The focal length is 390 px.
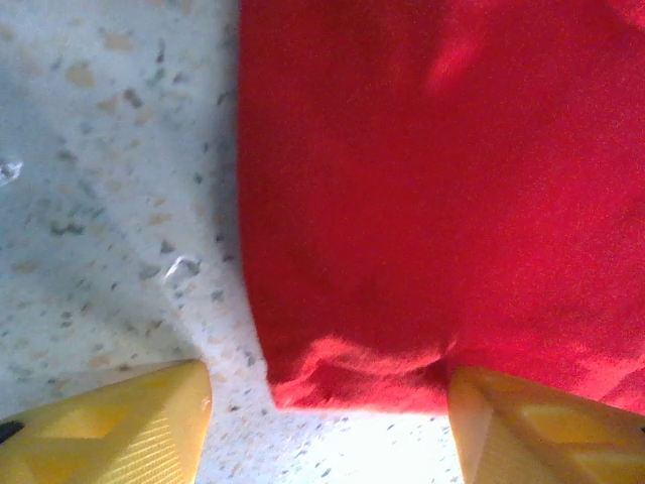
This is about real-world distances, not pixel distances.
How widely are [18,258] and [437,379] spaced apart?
102 mm

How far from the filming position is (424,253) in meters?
0.090

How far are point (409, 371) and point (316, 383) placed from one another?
26 millimetres

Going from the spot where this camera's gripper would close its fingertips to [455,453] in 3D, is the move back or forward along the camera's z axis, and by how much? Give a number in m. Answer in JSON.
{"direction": "forward", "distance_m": 0.061}

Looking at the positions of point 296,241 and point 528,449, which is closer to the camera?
point 528,449

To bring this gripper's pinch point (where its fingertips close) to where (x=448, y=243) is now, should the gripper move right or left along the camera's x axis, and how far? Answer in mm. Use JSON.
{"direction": "right", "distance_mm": 28}

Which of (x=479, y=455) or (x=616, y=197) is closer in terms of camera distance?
(x=479, y=455)

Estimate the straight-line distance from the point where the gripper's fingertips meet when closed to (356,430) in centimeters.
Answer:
4.2

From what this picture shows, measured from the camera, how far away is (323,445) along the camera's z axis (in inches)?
4.88

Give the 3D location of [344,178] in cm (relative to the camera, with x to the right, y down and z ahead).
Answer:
(0.4, -1.2, 7.7)

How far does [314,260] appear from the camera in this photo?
83 mm

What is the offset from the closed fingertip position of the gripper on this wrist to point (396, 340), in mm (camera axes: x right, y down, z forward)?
(17, -10, 2)

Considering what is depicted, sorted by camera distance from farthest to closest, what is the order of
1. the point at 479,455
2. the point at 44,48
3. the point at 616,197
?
the point at 616,197 → the point at 479,455 → the point at 44,48

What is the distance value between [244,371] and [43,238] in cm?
5.3

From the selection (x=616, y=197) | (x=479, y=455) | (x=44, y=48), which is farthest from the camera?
(x=616, y=197)

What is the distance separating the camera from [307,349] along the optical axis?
0.090m

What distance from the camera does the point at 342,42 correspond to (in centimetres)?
6.5

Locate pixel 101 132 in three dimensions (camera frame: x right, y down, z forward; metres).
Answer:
(-0.035, -0.017, 0.061)

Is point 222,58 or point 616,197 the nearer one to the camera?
point 222,58

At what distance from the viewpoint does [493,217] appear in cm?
9.0

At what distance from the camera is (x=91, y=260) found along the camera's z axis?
0.072 metres

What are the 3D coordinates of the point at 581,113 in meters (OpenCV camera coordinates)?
(0.055, -0.027, 0.083)

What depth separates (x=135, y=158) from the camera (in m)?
0.065

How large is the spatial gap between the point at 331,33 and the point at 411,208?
0.038 meters

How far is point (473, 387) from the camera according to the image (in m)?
0.080

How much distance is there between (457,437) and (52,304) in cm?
8.8

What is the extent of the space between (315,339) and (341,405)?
0.097 feet
